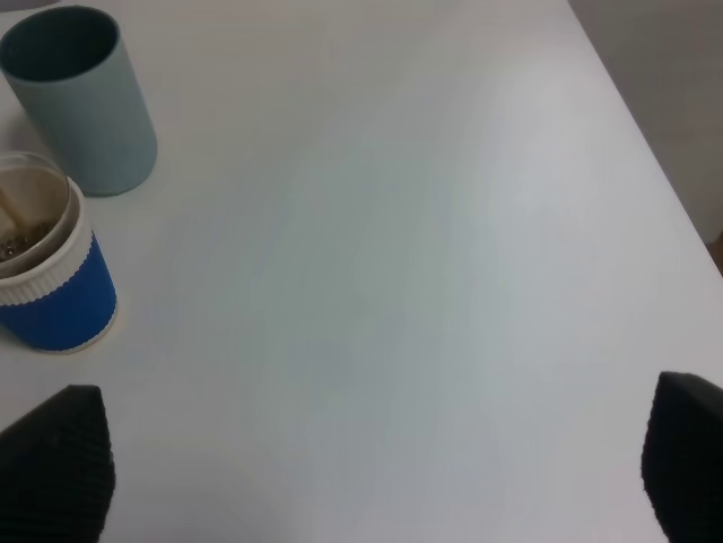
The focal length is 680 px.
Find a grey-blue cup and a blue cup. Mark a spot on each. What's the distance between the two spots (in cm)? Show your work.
Grey-blue cup: pixel (80, 100), depth: about 38.7 cm
Blue cup: pixel (44, 283), depth: about 32.5 cm
Difference across the image: about 10.3 cm
Depth difference = 38.7 - 32.5 = 6.2 cm
Straight-line distance = sqrt(difference across the image^2 + depth difference^2) = sqrt(10.3^2 + 6.2^2) = 12.0 cm
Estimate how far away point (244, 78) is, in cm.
53.1
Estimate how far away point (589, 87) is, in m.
0.511
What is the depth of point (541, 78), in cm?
52.0
